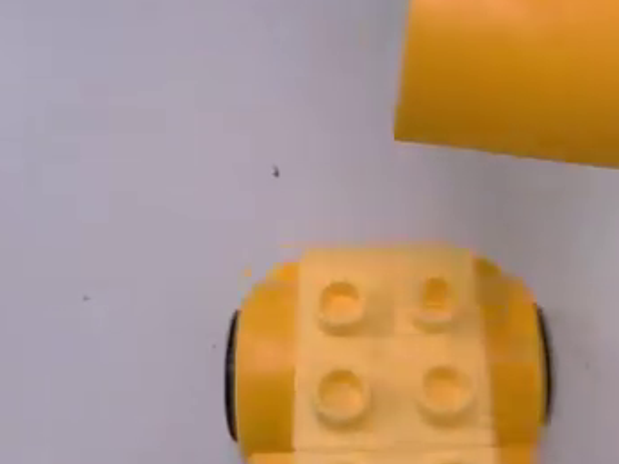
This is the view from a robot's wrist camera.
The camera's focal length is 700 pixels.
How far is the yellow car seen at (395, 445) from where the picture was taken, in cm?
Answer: 10.5 centimetres
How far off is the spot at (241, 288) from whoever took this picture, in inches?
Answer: 6.7 inches
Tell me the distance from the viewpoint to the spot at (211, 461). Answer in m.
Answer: 0.146 metres
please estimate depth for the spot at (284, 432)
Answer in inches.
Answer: 4.7 inches
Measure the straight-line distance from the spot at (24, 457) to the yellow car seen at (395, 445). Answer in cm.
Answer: 8.6 centimetres
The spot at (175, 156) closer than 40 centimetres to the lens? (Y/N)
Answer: Y
